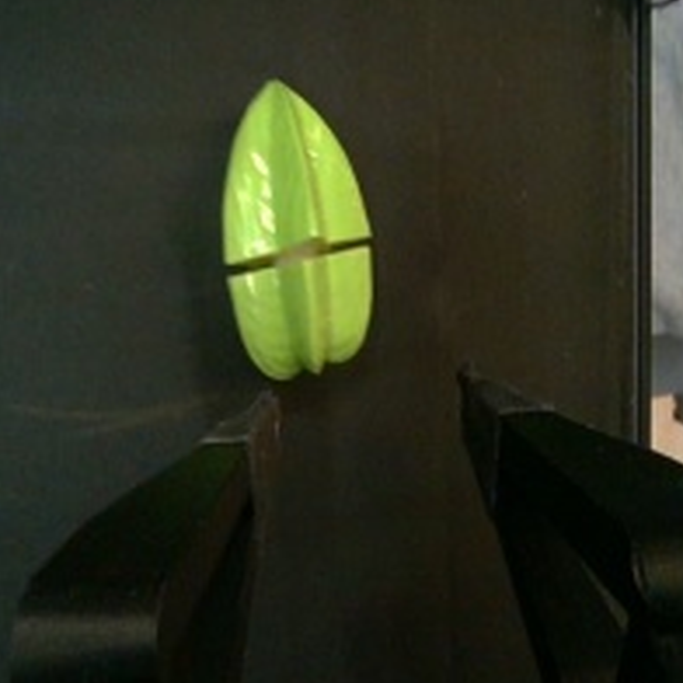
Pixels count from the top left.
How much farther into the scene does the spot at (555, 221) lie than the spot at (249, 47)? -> roughly 1.7 inches
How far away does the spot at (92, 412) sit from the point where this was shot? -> roughly 7.9 inches
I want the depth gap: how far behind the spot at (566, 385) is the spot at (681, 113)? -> roughly 4.8 inches
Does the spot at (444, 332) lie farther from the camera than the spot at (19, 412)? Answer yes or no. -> yes
